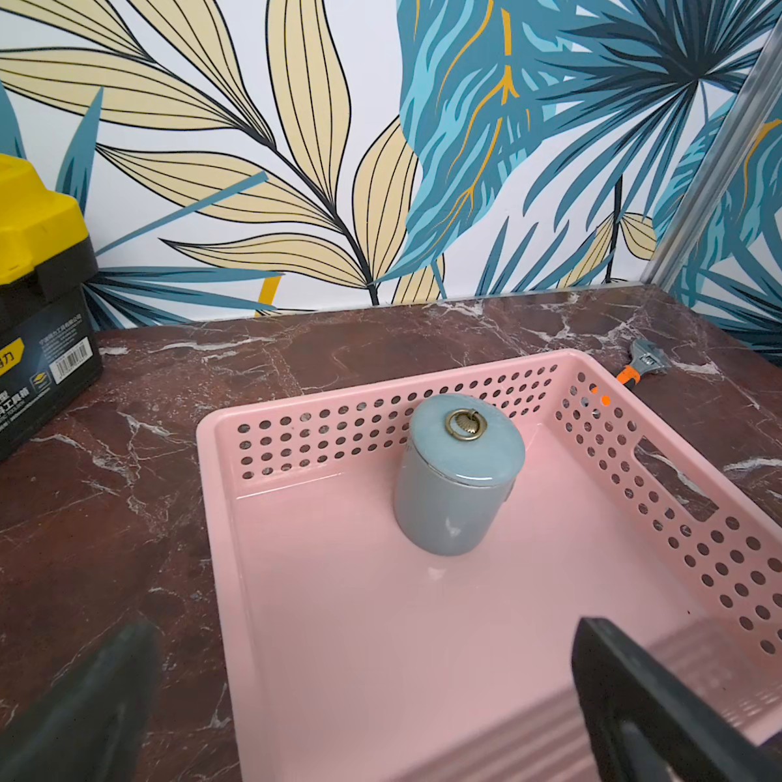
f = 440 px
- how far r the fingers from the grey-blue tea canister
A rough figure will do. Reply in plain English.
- 192 mm away.
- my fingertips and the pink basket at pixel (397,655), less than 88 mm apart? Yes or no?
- no
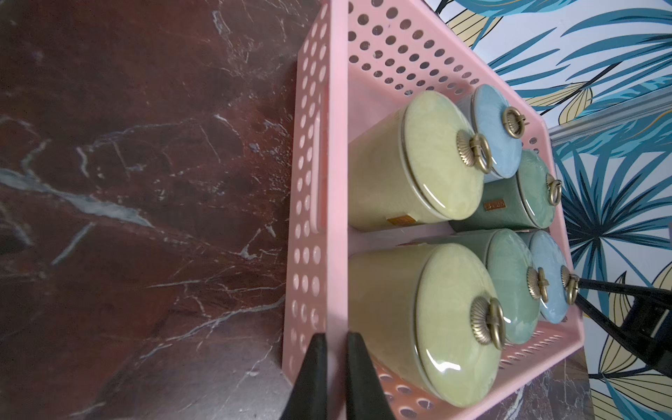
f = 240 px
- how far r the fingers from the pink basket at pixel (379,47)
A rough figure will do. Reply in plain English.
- 209 mm away.
